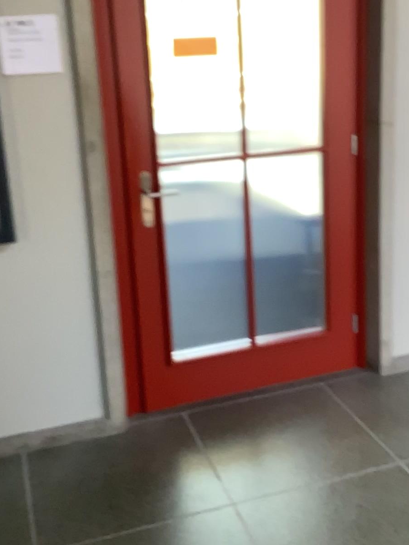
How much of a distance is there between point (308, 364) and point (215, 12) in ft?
5.49

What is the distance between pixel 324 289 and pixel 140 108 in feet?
4.12

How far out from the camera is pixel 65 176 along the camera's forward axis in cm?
287

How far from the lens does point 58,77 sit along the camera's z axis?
9.03 feet

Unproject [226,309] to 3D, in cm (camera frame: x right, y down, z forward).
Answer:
(10, 17, 335)

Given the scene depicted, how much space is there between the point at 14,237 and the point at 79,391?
721 mm

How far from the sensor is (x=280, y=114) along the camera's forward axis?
3.14m

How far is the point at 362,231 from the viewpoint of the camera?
11.2 ft

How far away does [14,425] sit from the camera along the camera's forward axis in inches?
122

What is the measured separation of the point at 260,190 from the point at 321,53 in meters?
0.66

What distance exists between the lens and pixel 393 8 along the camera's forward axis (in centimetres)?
307

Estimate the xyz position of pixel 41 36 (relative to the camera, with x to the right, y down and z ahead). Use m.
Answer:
(-0.60, -0.87, 2.69)

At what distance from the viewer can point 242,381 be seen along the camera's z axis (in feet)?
11.2

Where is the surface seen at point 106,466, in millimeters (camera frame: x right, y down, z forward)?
(-372, 739, 2917)

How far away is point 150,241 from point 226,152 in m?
0.49

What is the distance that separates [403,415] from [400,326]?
0.56 m

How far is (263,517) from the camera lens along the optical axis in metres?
2.58

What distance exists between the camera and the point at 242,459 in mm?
2913
